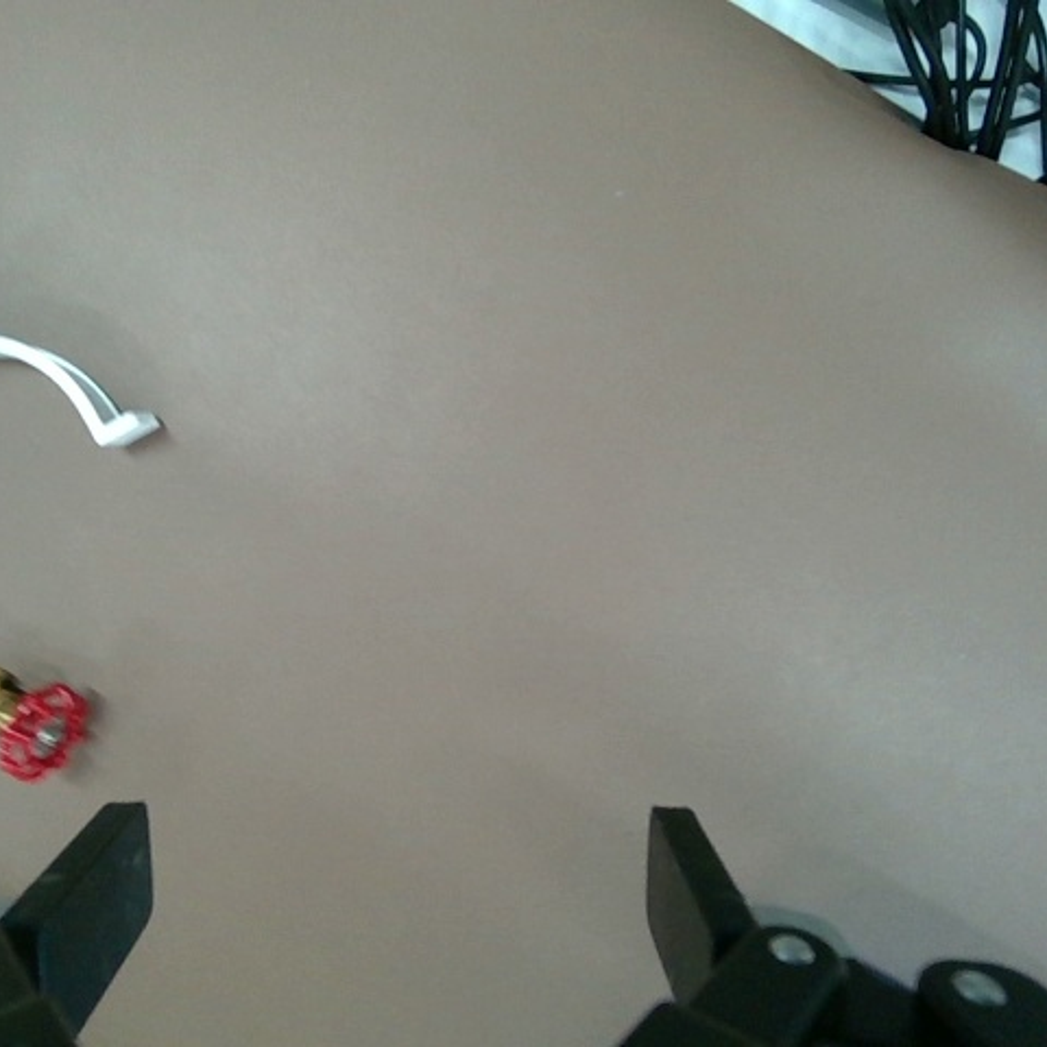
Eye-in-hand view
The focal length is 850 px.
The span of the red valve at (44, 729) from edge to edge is 1.4 in.
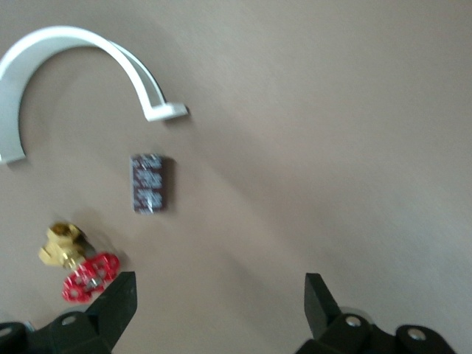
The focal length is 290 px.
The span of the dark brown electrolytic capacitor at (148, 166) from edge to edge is 1.0 in.
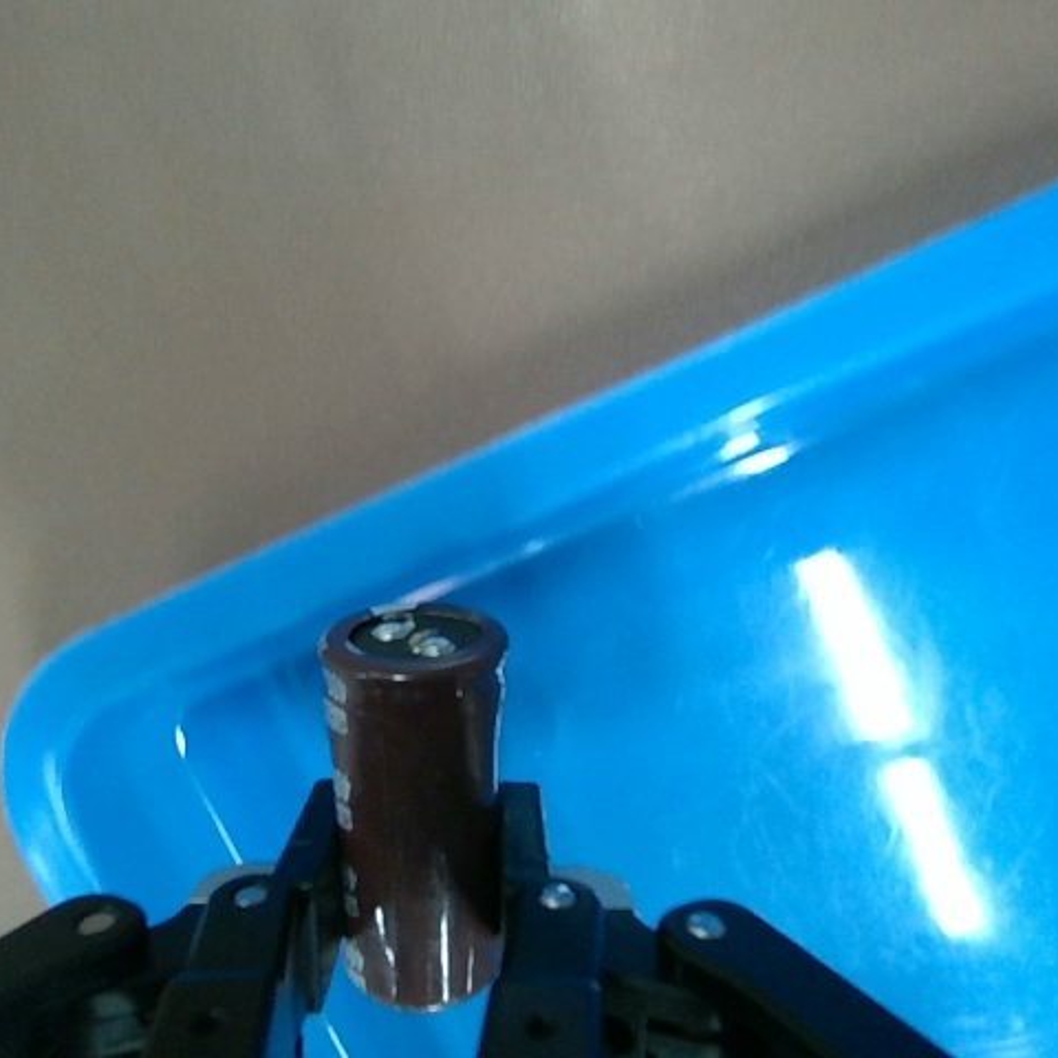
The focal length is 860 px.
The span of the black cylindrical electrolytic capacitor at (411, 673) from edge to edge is 0.9 in.
